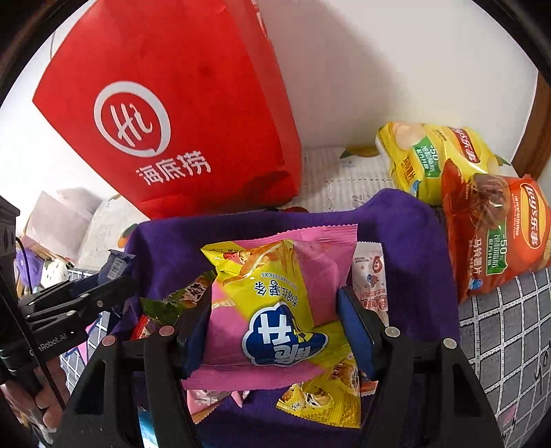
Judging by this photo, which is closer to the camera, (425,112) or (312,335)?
(312,335)

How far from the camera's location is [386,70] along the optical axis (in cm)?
17.0

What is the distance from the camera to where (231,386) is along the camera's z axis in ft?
0.29

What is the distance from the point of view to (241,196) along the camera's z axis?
21.0cm

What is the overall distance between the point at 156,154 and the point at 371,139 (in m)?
0.27

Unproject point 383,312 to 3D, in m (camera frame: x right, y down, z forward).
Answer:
(0.074, 0.055, 0.131)

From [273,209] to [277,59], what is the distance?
0.18m

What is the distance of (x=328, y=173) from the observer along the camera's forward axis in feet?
0.81

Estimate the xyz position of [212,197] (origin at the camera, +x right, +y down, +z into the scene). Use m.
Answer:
(-0.071, -0.039, 0.215)

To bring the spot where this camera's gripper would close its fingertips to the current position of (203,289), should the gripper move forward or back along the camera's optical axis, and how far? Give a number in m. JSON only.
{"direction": "forward", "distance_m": 0.053}

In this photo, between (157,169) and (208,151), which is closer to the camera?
(208,151)

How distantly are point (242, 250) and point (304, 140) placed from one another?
216mm

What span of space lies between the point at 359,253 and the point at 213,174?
0.466 ft

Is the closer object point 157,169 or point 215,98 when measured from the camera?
point 215,98

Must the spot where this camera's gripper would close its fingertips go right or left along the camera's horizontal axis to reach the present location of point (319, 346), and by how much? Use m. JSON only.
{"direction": "right", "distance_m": 0.018}

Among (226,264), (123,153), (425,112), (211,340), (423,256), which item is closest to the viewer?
(211,340)

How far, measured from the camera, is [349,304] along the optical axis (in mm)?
92

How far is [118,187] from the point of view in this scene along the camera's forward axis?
209 millimetres

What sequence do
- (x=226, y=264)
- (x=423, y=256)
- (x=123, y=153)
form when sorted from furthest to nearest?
1. (x=123, y=153)
2. (x=423, y=256)
3. (x=226, y=264)

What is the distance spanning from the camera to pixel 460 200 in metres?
0.13

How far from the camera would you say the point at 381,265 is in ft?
0.48

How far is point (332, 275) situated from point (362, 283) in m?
0.05

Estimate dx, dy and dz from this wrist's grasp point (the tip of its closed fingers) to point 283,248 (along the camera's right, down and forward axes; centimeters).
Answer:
(0.1, -2.9, -2.1)

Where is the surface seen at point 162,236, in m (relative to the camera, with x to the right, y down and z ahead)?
(-0.138, 0.002, 0.224)

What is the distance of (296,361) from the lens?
3.56 inches

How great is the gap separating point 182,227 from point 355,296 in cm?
18.9

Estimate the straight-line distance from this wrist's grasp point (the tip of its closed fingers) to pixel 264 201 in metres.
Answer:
0.12
